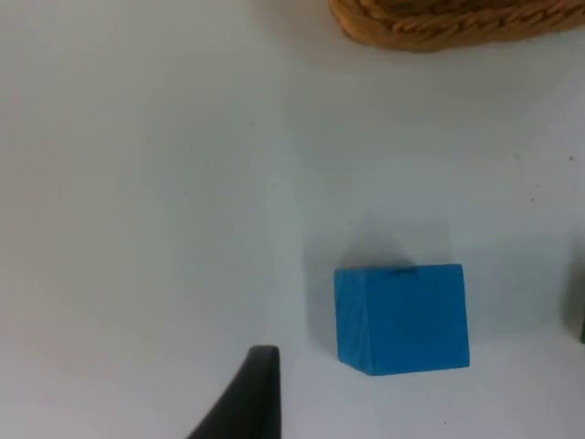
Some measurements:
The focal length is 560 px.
please estimate depth for the spot at (352, 290)
Round it. Tell me briefly.
Around 27 cm.
Looking from the camera, how much further away is the spot at (501, 259) than the spot at (5, 26)? Round it. Tell me briefly.
Approximately 4 cm.
Let me know the depth of the spot at (203, 134). Round it. Tell me briefly.
It's 30 cm away.
What distance is the spot at (469, 376) from the camera at? Round it. Tell me briefly.
31 cm or so.
